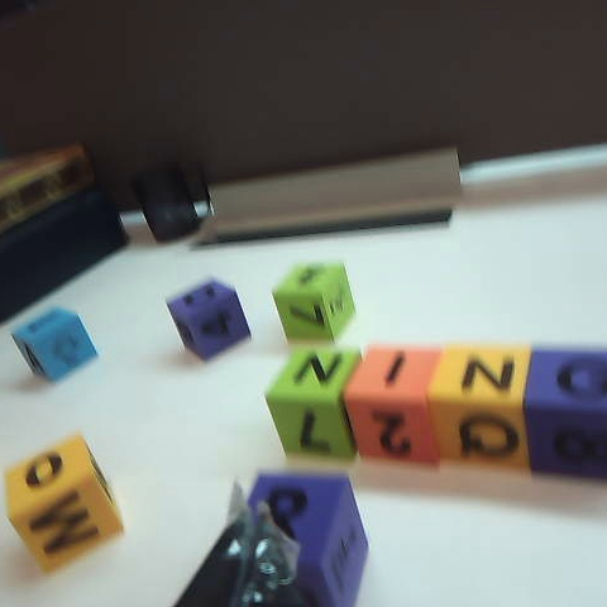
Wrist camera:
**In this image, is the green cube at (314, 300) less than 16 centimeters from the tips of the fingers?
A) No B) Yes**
A

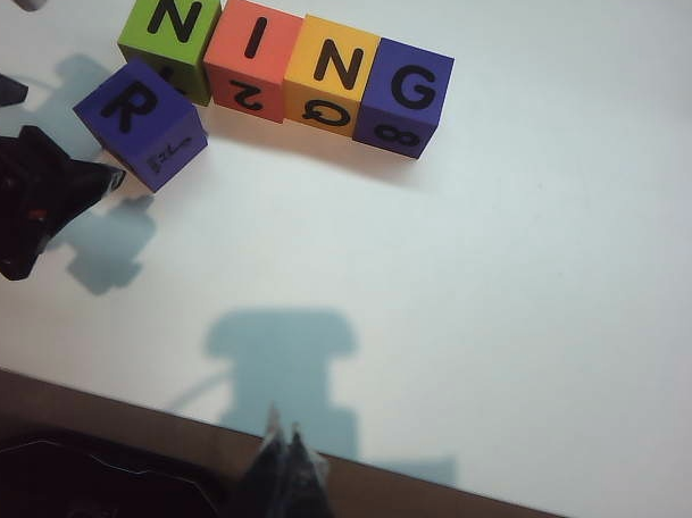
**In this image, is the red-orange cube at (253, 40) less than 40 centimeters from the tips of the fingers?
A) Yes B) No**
A

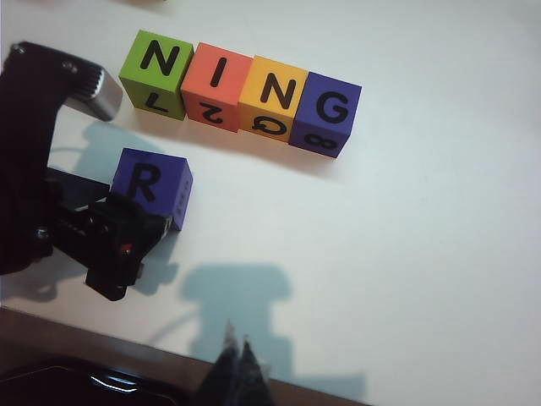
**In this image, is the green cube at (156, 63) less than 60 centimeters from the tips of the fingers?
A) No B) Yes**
B

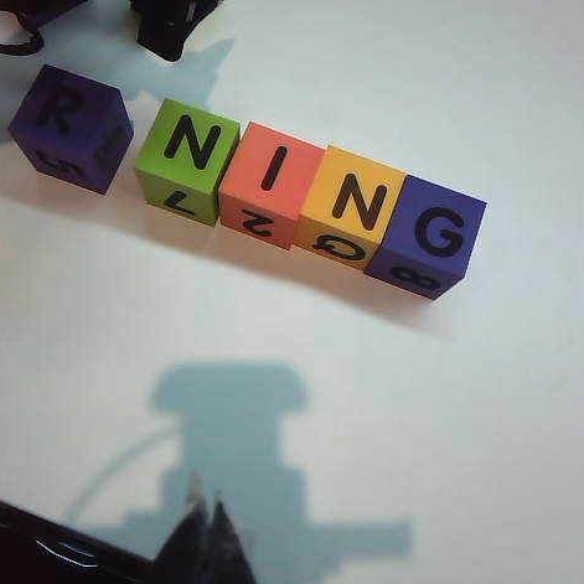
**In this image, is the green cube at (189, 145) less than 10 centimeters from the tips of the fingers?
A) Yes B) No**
B

